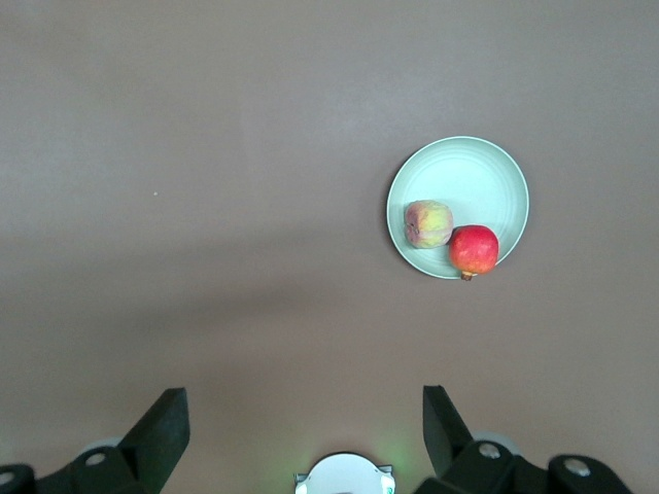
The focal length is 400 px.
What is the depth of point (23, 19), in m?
0.590
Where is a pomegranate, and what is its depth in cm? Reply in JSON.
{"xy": [475, 242], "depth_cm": 58.6}
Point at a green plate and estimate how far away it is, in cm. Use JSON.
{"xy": [467, 174], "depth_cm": 63.1}
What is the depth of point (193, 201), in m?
0.645
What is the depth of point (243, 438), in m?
0.731
